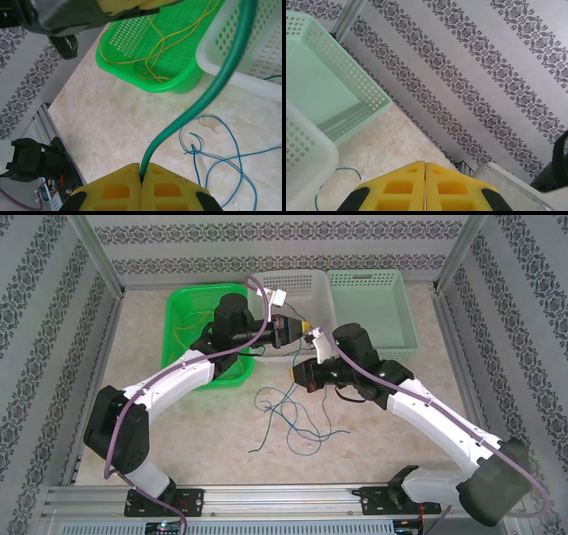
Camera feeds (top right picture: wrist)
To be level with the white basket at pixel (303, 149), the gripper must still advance 14 cm.
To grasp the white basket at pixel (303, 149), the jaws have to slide left.
